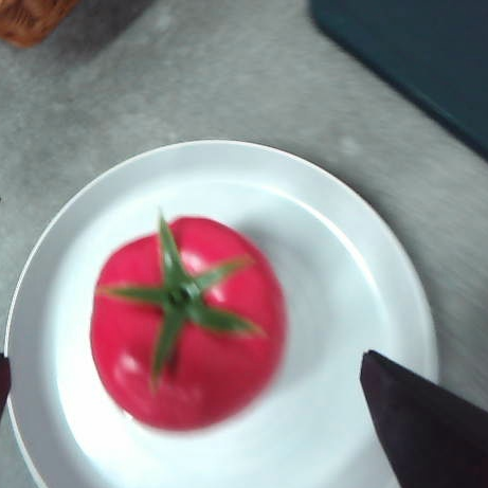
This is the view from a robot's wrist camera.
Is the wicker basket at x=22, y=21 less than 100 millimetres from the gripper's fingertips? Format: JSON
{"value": false}
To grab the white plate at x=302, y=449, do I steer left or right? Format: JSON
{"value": "right"}
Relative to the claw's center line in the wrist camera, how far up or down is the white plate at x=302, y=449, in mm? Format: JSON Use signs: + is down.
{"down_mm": 79}
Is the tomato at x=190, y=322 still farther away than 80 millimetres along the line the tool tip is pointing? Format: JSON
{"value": false}
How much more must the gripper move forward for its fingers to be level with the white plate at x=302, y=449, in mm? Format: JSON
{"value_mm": 55}
